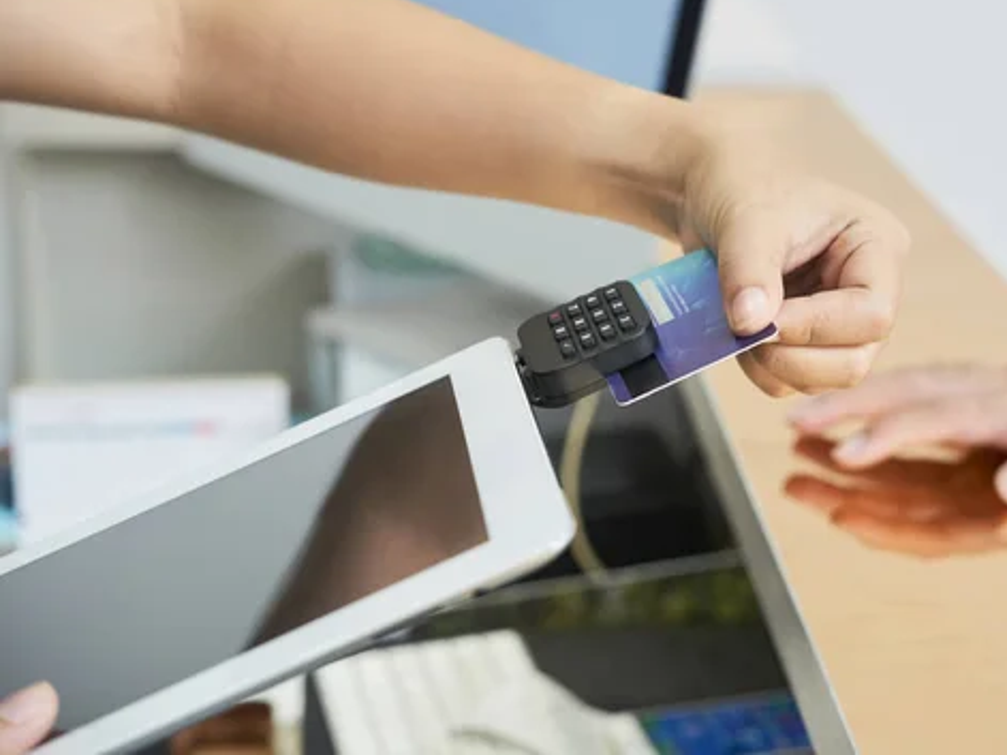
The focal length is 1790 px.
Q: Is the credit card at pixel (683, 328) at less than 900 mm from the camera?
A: Yes
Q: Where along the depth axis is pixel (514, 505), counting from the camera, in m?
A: ~0.590 m
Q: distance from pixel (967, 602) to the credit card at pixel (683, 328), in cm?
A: ~16.7 cm
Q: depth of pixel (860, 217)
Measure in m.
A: ~0.725 m
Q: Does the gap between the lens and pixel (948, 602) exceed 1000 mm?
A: No
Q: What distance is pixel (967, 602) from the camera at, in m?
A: ~0.723 m
